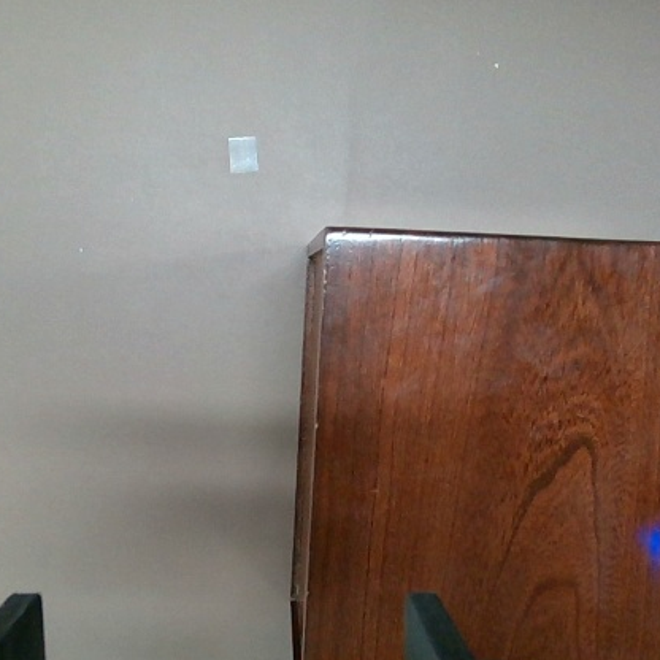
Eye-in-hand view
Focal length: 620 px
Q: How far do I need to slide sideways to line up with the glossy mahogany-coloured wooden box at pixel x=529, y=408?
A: It's 16.3 cm right.
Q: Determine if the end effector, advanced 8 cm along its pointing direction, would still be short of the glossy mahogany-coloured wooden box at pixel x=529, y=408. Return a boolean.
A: true
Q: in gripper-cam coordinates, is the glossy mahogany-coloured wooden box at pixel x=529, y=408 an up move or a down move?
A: Move up in the image.
